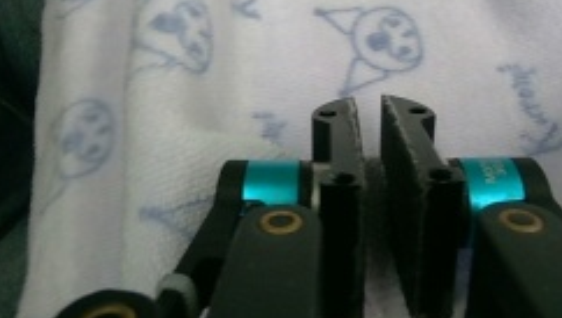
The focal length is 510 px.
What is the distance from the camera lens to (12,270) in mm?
245

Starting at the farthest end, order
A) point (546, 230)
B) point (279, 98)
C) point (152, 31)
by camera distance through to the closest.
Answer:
1. point (279, 98)
2. point (152, 31)
3. point (546, 230)

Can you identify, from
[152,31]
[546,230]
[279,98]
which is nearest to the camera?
[546,230]

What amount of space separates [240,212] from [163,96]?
0.172 feet

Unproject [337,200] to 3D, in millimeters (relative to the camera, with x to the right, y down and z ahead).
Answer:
(9, 7, 83)

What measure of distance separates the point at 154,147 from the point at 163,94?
0.056ft

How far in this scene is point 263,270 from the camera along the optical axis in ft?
0.21

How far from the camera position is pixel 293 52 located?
16.4 cm

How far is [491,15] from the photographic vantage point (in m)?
0.16

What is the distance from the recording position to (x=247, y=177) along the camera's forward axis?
90 millimetres

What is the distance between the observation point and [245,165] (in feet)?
0.30

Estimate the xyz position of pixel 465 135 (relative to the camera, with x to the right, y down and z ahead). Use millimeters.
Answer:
(54, -7, 145)

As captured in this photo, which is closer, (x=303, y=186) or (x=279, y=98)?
(x=303, y=186)

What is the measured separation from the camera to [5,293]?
0.785ft

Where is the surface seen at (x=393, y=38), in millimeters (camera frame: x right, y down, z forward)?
(37, -40, 163)

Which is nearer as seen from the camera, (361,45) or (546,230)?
(546,230)

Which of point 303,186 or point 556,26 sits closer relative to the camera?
point 303,186

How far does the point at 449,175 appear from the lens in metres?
0.08

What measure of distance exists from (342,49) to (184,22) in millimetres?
52

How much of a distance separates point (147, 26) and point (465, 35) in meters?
0.10

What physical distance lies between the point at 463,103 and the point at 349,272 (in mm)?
88

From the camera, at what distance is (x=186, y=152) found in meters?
0.12

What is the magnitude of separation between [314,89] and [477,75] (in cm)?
5.2
